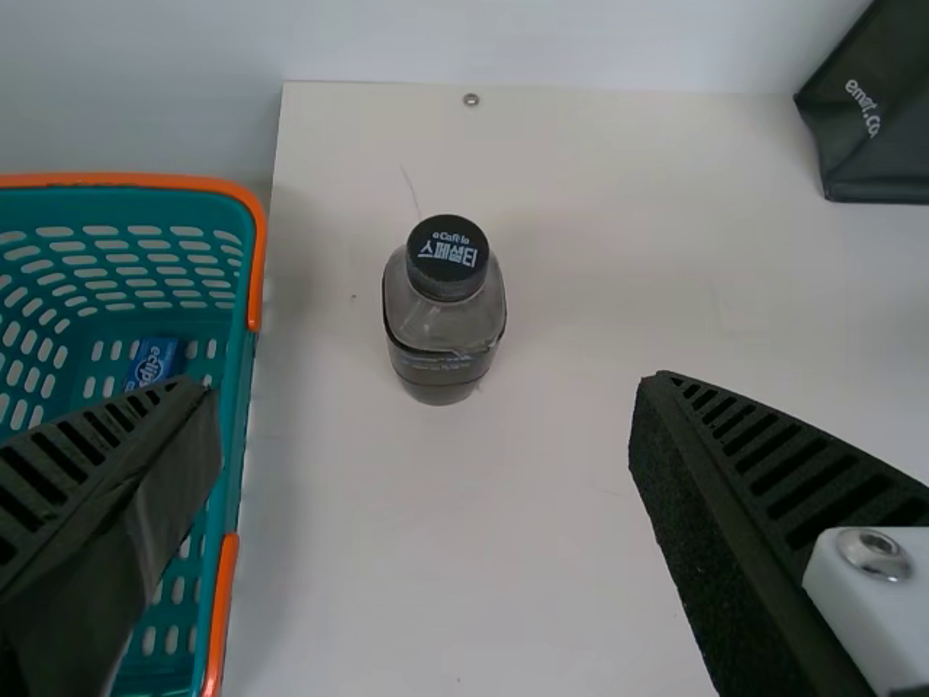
Query: The bottle at (443, 301) to the round dark cap at (446, 247), how far?
1. 2.1 inches
2. 1.0 inches
3. 0.5 inches
4. 4.6 inches
Result: 2. 1.0 inches
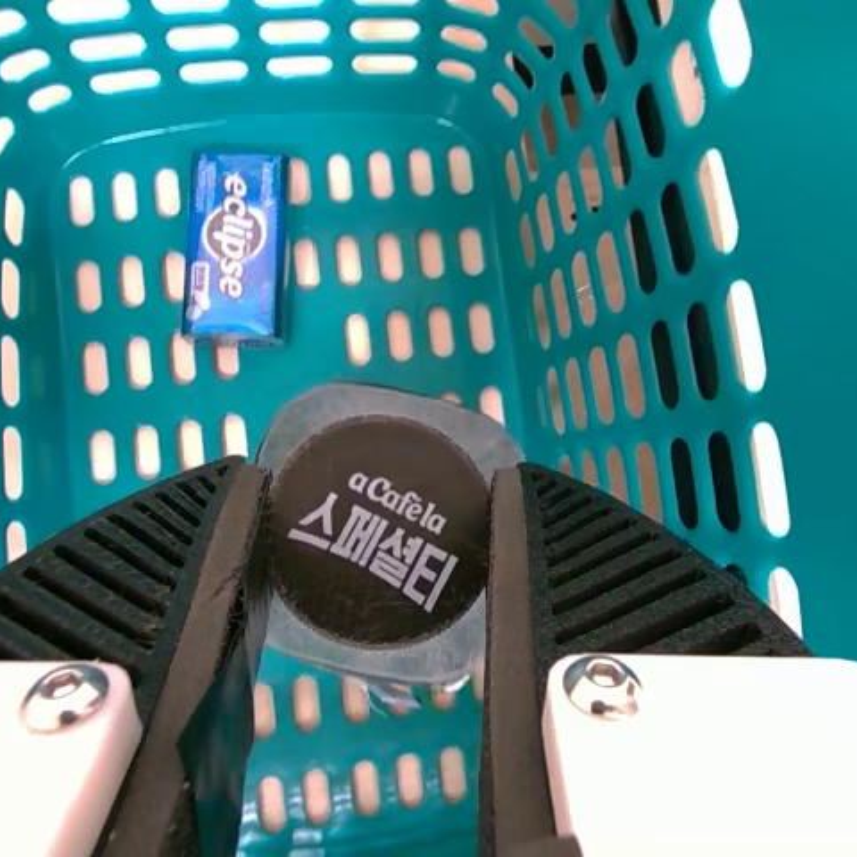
Query: The round dark cap at (381, 504) to the blue pack at (238, 206), how far?
1. 4.6 inches
2. 7.8 inches
Result: 2. 7.8 inches
